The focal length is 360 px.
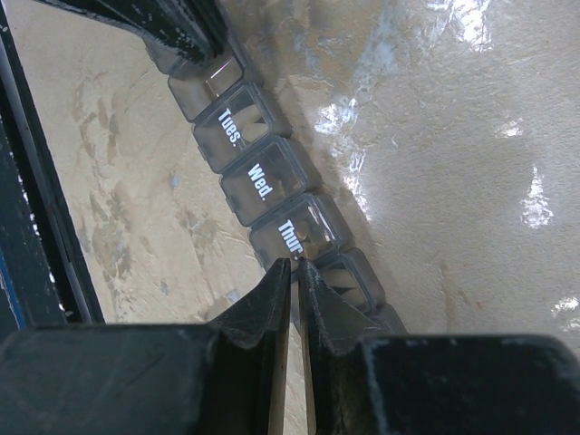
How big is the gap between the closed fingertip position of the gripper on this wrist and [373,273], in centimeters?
3.9

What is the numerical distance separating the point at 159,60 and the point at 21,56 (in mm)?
166

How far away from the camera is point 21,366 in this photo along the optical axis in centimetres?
3.3

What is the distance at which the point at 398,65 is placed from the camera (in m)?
0.146

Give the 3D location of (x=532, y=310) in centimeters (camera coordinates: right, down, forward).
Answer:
(9.1, 3.4, 13.7)

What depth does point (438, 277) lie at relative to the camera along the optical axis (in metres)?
0.151

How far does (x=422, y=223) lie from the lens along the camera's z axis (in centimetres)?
15.1

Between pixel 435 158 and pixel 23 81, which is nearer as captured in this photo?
pixel 435 158

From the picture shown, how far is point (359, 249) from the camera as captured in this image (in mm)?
162

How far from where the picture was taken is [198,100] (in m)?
0.167

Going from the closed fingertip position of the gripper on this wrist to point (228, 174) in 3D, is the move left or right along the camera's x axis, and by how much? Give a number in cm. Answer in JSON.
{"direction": "left", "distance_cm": 3.0}

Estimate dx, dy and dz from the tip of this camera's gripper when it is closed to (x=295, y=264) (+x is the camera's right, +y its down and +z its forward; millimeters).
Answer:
(1, 0, 5)

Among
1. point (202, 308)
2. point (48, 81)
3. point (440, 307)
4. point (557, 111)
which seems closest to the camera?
point (557, 111)

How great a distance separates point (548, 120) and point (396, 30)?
6.8cm

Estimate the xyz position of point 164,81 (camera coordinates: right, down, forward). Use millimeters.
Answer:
(-76, -81, 202)

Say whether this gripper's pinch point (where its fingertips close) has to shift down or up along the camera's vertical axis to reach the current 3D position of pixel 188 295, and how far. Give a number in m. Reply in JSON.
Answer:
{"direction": "down", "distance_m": 0.026}

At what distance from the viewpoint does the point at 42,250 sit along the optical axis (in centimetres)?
27.4

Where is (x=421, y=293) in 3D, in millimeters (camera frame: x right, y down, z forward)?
(54, 31, 155)

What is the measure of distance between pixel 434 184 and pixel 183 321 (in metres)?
0.167

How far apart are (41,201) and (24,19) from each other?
0.429ft

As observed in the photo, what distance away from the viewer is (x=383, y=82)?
150 mm

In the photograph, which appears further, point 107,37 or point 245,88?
point 107,37

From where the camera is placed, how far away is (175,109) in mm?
201

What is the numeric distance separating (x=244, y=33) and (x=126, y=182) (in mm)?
120

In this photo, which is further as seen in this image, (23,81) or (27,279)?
(27,279)

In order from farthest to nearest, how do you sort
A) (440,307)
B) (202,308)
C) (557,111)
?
(202,308) → (440,307) → (557,111)

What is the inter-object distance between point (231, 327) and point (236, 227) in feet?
0.388
